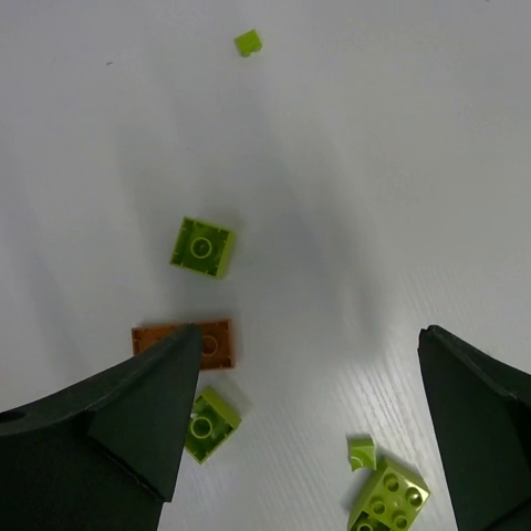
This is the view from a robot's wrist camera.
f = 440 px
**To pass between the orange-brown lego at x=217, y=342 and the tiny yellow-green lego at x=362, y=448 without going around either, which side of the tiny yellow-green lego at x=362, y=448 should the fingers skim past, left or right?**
left

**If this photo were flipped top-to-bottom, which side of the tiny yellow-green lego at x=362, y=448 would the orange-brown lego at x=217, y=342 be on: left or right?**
left

